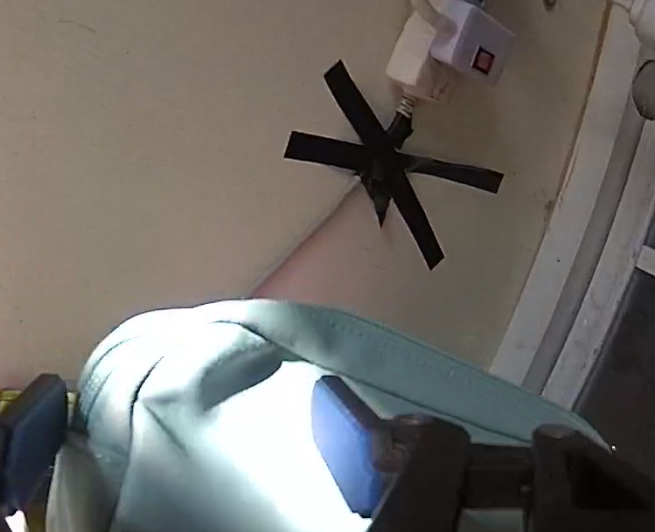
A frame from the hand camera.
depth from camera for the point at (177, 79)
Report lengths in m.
0.354
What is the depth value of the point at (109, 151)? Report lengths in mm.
346
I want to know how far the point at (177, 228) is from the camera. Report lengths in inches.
15.4
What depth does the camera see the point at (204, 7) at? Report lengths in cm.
34.7
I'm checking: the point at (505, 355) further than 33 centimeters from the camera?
yes
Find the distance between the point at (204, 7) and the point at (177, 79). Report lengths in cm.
4.5
